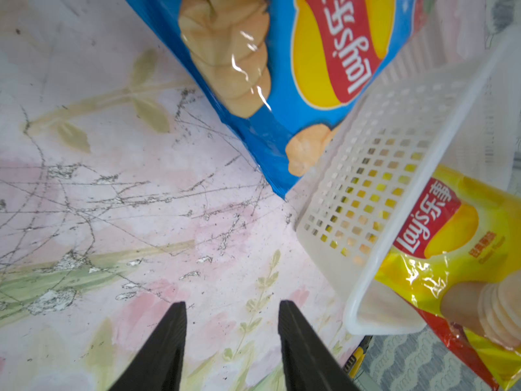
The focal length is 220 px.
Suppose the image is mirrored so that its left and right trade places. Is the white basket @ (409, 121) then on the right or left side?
left

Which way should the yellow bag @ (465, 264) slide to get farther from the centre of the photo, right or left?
right

